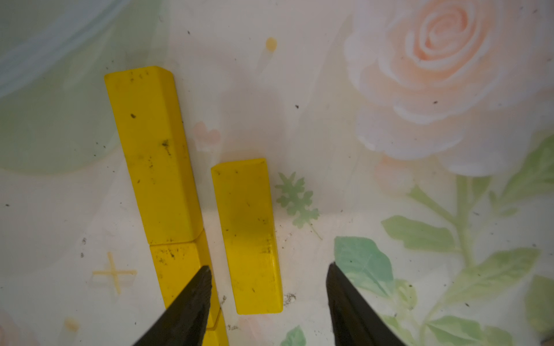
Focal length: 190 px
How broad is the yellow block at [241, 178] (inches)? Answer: 1.2 inches
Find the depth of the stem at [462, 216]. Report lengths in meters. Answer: 0.118 meters
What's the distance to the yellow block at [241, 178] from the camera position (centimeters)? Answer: 10.6 centimeters
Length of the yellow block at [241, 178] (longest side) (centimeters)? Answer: 9.1 centimeters
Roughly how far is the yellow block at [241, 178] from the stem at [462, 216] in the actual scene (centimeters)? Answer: 13.5 centimeters
